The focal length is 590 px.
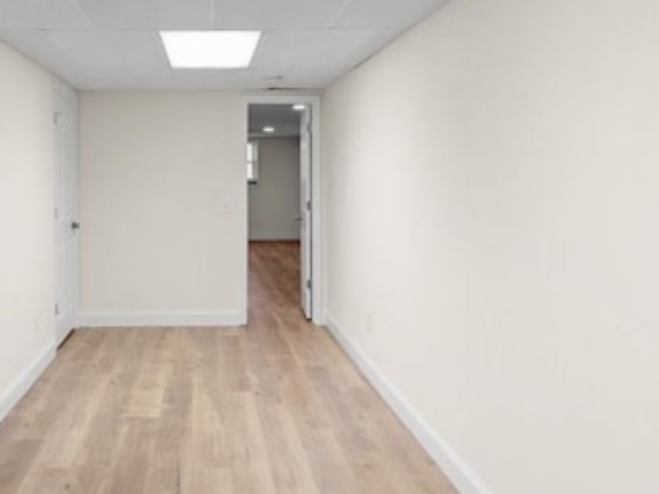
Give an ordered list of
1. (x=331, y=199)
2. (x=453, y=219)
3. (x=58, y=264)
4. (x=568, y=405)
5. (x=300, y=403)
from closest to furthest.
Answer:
(x=568, y=405) < (x=453, y=219) < (x=300, y=403) < (x=58, y=264) < (x=331, y=199)

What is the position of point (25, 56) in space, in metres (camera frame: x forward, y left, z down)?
(3.55, 2.00, -1.25)

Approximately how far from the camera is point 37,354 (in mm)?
4066

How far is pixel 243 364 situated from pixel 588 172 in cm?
322

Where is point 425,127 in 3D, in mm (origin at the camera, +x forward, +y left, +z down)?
(3280, -495, -650)

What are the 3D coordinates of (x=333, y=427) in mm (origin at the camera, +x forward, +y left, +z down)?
(3602, 6, 1023)

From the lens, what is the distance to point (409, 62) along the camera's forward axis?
136 inches

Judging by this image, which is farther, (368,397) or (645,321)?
(368,397)

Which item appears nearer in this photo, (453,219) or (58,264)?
(453,219)

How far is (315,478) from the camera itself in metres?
3.00

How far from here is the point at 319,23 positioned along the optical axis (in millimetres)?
3107

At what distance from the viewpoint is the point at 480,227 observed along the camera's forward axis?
271 centimetres

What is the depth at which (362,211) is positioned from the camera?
14.8 ft

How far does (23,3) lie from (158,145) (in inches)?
118

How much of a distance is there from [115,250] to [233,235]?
114 cm

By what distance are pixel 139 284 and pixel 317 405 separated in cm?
245

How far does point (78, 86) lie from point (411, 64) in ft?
10.2

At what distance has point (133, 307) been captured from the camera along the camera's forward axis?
218 inches

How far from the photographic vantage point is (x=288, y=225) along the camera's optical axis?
13000 millimetres

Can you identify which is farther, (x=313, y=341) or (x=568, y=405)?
(x=313, y=341)

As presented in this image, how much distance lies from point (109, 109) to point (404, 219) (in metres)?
3.20

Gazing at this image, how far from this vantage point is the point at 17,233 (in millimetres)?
3548

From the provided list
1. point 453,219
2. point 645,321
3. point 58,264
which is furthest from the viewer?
point 58,264
